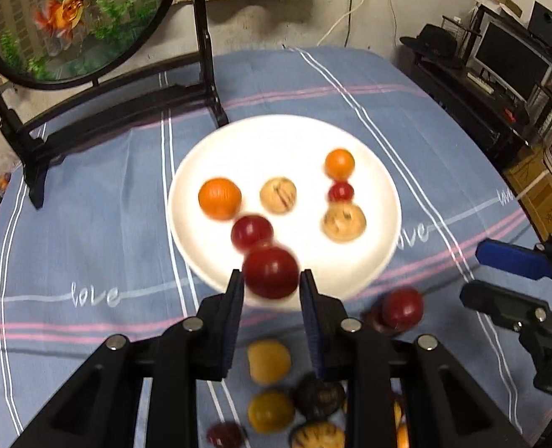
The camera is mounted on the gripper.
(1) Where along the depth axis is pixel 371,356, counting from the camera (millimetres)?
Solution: Approximately 64 millimetres.
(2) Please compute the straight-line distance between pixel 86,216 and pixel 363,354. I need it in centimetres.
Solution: ~34.4 centimetres
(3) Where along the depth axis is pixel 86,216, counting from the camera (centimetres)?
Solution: 27.0 centimetres, roughly.
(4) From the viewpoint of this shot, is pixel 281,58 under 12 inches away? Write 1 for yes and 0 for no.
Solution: 0
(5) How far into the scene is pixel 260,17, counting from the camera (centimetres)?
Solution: 76.0 centimetres from the camera.
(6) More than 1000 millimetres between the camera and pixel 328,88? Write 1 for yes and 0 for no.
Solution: 0
